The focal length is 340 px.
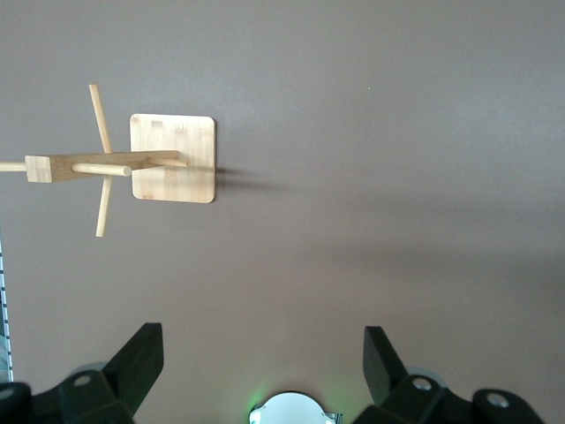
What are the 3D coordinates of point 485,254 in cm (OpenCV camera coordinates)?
(38.2, 7.4, 64.6)

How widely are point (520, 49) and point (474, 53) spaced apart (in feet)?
0.242

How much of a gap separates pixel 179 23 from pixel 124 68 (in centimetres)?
13.0

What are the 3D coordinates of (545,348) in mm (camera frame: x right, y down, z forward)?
(517, 264, 676)

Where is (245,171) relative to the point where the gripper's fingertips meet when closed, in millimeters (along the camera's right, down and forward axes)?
(-64, -145, 481)

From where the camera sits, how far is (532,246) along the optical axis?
25.08 inches

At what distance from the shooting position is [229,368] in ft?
2.408

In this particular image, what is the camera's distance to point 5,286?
28.79 inches

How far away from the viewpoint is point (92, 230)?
691 millimetres

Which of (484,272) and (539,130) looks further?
(484,272)

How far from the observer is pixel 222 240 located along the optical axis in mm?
677

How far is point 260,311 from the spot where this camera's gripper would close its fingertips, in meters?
0.555

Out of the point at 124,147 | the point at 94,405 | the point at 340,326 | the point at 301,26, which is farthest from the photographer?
the point at 340,326

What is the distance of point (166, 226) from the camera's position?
2.226ft

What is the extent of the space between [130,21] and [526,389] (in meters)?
1.048

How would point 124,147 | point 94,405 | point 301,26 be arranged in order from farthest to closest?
point 124,147 → point 301,26 → point 94,405

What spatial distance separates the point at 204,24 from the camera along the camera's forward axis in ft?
1.961

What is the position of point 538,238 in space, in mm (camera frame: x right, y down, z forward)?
(474, 42, 633)

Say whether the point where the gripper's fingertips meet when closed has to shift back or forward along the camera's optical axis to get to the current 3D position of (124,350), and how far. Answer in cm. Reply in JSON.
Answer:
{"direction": "back", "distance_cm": 4.0}

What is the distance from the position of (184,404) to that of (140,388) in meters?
0.745

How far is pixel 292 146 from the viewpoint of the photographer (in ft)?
2.067

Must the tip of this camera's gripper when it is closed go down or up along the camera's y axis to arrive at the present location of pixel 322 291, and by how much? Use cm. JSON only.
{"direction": "down", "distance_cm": 9.0}

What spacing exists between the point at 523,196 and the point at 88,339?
3.046 feet

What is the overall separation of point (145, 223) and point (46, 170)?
0.367 meters

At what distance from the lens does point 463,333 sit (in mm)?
681

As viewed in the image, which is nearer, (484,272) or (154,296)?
(484,272)

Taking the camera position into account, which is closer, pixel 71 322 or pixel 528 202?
pixel 528 202
